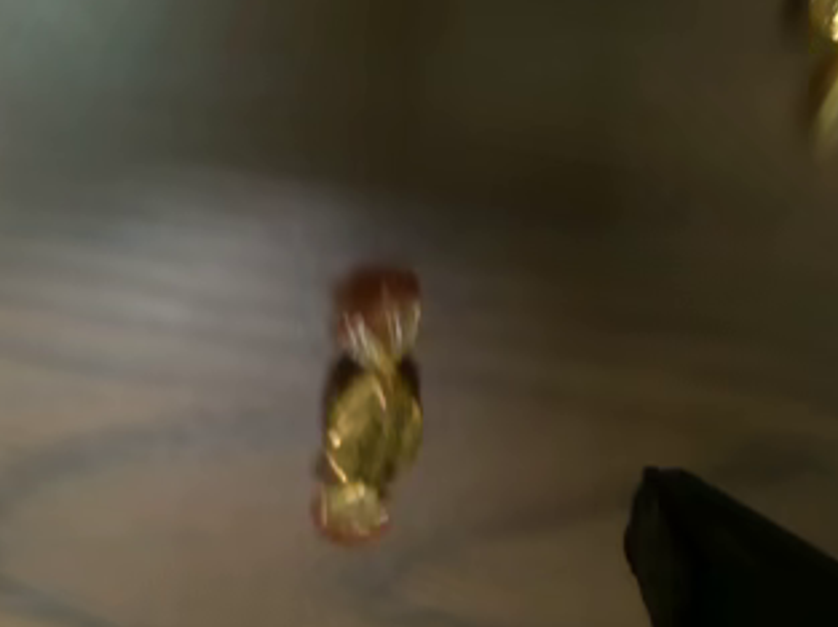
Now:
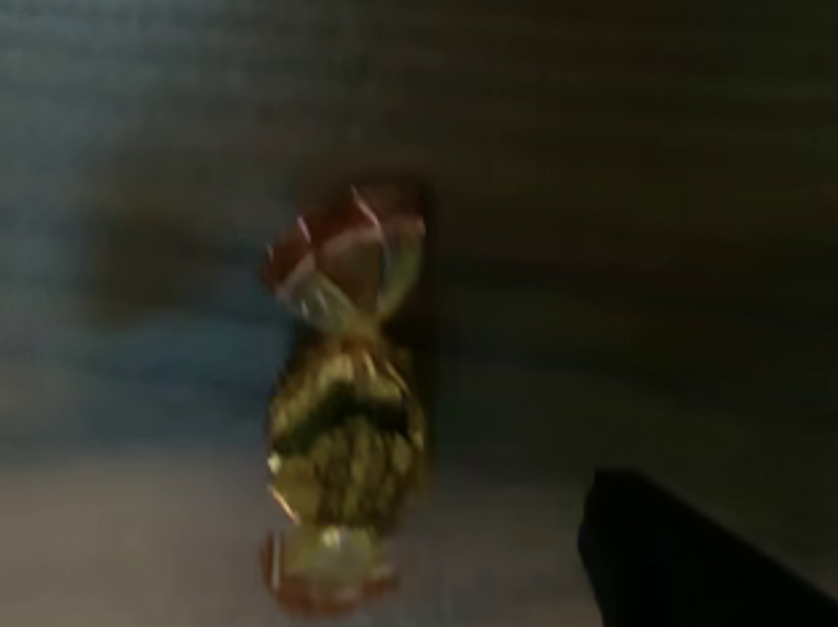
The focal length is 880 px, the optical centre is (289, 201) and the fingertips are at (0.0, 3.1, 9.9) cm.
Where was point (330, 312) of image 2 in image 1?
[369, 354]
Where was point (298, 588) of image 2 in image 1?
[336, 525]
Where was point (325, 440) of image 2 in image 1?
[364, 428]
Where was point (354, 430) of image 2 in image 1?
[381, 423]
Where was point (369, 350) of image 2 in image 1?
[390, 376]
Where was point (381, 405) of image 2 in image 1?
[396, 409]
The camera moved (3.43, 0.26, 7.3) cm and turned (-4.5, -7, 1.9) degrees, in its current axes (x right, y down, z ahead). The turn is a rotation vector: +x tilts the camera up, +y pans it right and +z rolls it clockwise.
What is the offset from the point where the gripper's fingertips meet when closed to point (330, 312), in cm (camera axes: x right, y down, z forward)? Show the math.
In image 1: (369, 354)
Lens distortion: small
Without the rotation = (369, 354) rotated by (4.5, 7, -1.9) degrees = (482, 281)
Disparity in x = 482 - 330 = 152 px
Pixels from centre = 482 - 289 = 193 px
Depth = (focal length * move right - pixels from centre * move ahead) / disparity = (880 * 3.43 - 193 * 7.3) / 152 = (3018.4 - 1408.9) / 152 = 1609.5 / 152 = 10.6 cm
Right of the camera = (x - centre x) * depth / focal length = (330 - 289) * 10.6 / 880 = 0.5 cm
Down from the camera = (y - centre y) * depth / focal length = (312 - 201) * 10.6 / 880 = 1.3 cm
From the fingertips = (right, down, depth) - fingertips = (0.5, 1.3, 10.6) - (0.0, 3.1, 9.9) = (0.5, -1.8, 0.7) cm
If I closed now, would that point be between the fingertips? maybe
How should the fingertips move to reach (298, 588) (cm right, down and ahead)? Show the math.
In image 1: (336, 525)
Lens distortion: small
Without the rotation = (336, 525) rotated by (4.5, 7, -1.9) degrees = (452, 449)
Disparity in x = 452 - 298 = 154 px
Pixels from centre = 452 - 289 = 163 px
Depth = (focal length * move right - pixels from centre * move ahead) / disparity = (880 * 3.43 - 163 * 7.3) / 154 = (3018.4 - 1189.9) / 154 = 1828.5 / 154 = 11.9 cm
Right of the camera = (x - centre x) * depth / focal length = (298 - 289) * 11.9 / 880 = 0.1 cm
Down from the camera = (y - centre y) * depth / focal length = (588 - 201) * 11.9 / 880 = 5.2 cm
From the fingertips = (right, down, depth) - fingertips = (0.1, 5.2, 11.9) - (0.0, 3.1, 9.9) = (0.1, 2.1, 2.0) cm
If I closed now, would that point be between the fingertips? no
